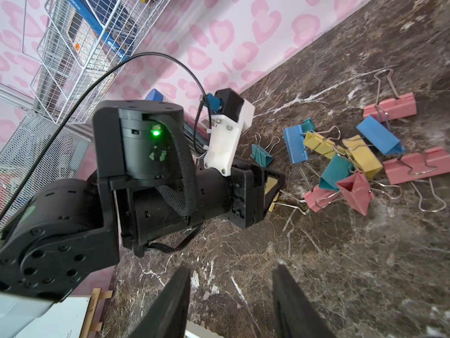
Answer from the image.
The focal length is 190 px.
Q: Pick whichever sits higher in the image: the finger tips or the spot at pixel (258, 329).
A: The finger tips.
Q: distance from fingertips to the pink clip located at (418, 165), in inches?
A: 9.2 inches.
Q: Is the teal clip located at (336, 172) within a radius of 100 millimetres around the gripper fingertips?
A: Nope.
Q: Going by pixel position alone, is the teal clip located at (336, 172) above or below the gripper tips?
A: Above.
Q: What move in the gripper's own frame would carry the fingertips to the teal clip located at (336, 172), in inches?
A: 5.5 inches to the right / 1.0 inches down / 6.2 inches forward.
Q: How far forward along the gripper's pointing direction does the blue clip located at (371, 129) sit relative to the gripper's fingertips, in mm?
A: 171 millimetres.
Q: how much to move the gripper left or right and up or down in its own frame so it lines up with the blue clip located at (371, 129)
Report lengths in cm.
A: 17.8 centimetres to the right / 2.4 centimetres up.
